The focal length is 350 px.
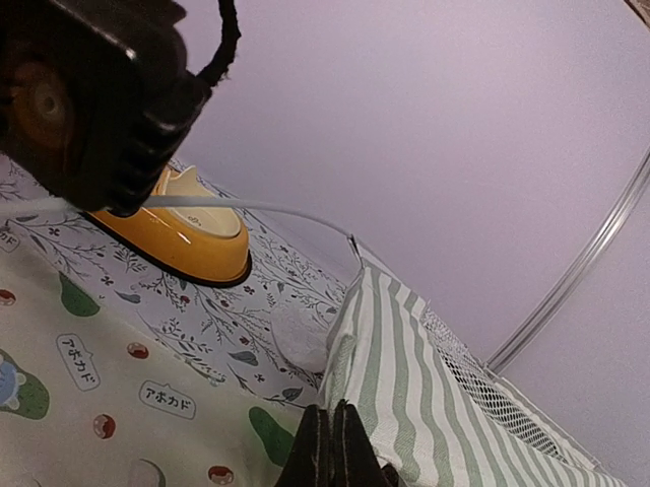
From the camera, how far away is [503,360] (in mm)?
678

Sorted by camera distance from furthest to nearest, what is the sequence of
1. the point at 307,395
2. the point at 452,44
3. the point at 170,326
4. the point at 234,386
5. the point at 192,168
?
the point at 452,44
the point at 192,168
the point at 307,395
the point at 170,326
the point at 234,386

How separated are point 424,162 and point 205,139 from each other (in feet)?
1.458

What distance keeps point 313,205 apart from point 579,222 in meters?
0.575

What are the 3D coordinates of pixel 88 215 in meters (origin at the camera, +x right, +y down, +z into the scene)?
(-0.277, -0.031, 0.338)

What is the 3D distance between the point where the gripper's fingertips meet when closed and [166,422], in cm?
16.9

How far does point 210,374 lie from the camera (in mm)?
260

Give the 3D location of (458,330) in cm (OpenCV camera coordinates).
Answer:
(28.7, 19.2, 70.2)

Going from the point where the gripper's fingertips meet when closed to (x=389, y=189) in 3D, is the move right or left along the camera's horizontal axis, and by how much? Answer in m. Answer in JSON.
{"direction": "right", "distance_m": 0.118}

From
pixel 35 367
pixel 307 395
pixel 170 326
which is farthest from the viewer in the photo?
pixel 307 395

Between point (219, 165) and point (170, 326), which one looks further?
point (219, 165)

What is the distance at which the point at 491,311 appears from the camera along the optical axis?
0.682 m

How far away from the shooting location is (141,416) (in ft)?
0.624

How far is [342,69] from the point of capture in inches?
23.93

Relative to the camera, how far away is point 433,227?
658mm

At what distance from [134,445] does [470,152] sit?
668 millimetres

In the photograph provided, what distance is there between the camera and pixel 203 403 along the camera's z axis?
23.1 centimetres

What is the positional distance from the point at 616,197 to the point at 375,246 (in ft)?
1.870

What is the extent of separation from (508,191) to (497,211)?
0.047m

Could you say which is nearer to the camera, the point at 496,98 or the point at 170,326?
the point at 170,326

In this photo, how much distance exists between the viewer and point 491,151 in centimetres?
60.6

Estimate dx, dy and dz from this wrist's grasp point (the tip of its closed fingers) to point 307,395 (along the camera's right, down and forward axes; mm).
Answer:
(-22, 108, 245)

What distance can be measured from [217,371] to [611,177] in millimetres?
819

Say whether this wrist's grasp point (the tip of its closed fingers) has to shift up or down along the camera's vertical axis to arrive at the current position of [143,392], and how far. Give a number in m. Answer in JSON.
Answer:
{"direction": "down", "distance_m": 0.055}

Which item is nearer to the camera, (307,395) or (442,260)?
(307,395)

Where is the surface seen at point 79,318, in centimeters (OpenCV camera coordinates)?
(-18.9, 5.8, 21.4)

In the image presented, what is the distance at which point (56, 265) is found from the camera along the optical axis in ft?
0.826
